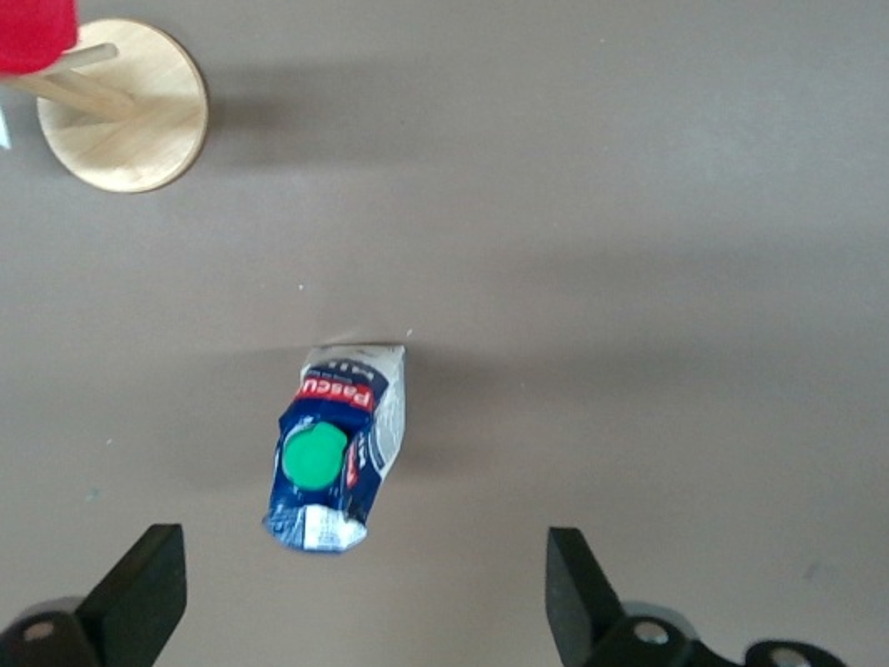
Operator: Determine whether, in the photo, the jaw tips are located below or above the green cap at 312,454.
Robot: below
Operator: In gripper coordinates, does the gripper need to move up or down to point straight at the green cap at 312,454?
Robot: down
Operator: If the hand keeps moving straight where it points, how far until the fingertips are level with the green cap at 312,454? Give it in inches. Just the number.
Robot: 6.9
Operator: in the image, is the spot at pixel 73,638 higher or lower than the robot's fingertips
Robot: lower
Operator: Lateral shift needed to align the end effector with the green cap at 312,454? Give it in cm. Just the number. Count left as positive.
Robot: +3.9
